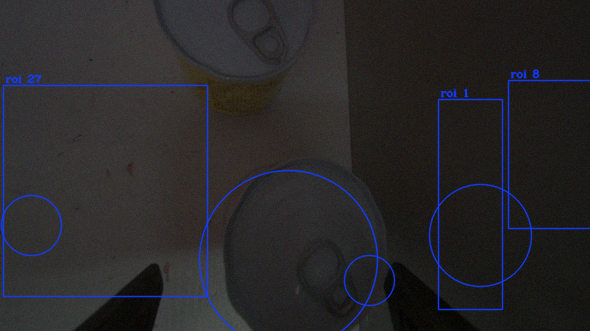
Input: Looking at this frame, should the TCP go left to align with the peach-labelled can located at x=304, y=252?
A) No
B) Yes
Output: A)
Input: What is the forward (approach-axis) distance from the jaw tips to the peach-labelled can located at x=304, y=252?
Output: 0.8 centimetres
